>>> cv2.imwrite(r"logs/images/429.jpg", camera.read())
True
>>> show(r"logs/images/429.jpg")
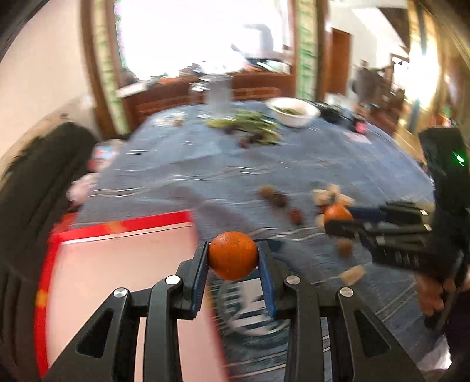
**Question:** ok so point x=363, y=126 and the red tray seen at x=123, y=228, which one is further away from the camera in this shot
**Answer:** point x=363, y=126

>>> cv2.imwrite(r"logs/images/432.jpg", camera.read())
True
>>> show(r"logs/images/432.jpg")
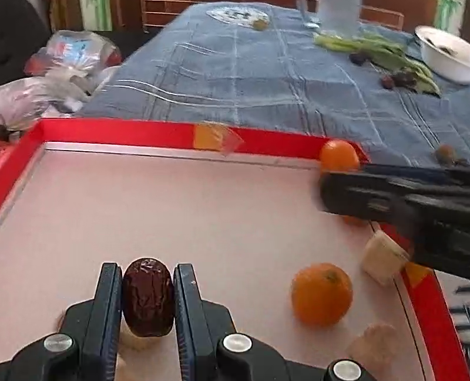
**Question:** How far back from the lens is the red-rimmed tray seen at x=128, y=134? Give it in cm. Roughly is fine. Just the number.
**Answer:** 27

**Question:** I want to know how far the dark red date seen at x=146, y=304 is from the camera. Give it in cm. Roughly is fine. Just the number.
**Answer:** 10

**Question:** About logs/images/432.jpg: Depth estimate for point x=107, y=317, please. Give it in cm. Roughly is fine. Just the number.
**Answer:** 9

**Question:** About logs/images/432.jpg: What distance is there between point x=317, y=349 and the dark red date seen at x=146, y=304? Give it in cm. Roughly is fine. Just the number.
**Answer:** 10

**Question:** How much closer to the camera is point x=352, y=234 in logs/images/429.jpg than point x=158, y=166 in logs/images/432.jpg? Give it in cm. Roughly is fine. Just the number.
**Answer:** 14

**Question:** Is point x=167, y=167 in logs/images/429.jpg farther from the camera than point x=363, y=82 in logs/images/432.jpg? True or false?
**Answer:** False

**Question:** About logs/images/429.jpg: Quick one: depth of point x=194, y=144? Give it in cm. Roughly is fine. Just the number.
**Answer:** 42

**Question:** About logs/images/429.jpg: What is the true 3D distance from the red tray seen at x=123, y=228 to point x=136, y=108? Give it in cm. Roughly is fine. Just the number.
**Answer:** 119

